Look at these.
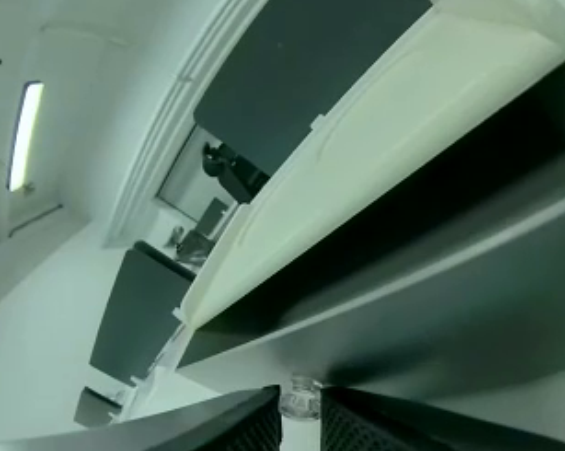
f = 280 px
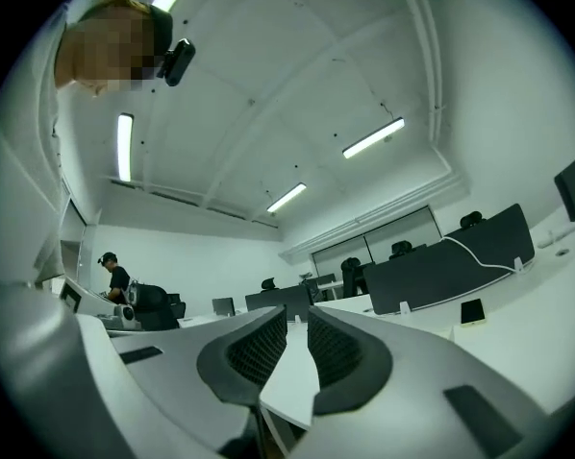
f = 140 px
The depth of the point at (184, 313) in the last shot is 1.89 metres.
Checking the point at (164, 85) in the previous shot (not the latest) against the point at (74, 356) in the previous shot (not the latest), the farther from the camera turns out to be the point at (164, 85) in the previous shot (not the latest).
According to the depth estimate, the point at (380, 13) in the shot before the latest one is 0.39 metres from the camera.
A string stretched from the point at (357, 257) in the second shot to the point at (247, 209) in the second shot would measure 3.40 metres.
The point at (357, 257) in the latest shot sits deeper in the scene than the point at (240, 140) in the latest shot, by 1.37 metres.
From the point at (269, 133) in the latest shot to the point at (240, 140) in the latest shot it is 0.53 metres.
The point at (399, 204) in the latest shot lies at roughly 2.53 metres from the camera.
